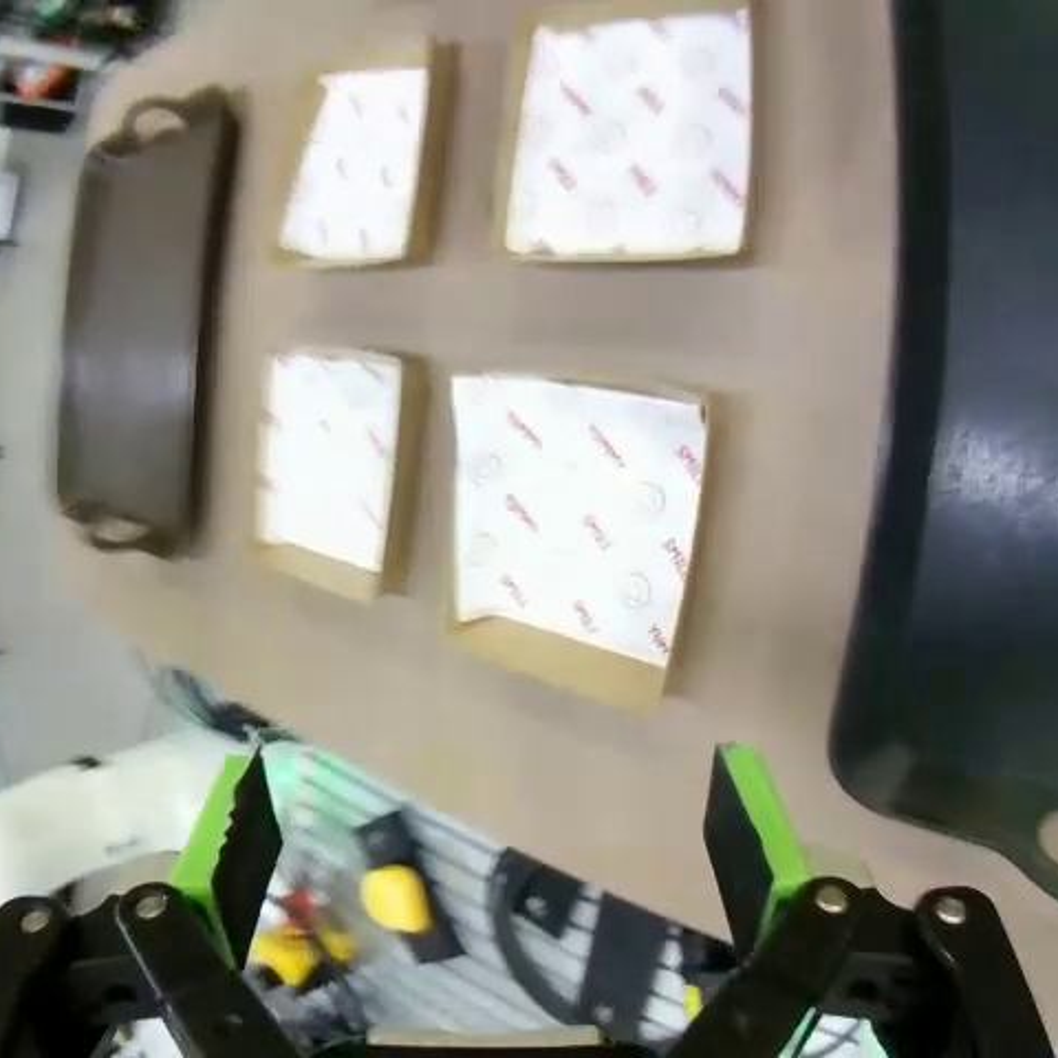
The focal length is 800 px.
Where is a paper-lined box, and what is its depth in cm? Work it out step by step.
Location: (342, 417)
Edge pixels: (323, 587), (351, 349)
Span in the image = sqrt((351 - 323)^2 + (587 - 349)^2) = 240 px
Physical span ≈ 15.1 cm
Distance = focal length * physical span / span in the image = 800 * 15.1 / 240 = 50.3 cm
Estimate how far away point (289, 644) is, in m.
0.558
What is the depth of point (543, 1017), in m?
0.628
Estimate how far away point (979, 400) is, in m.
0.269
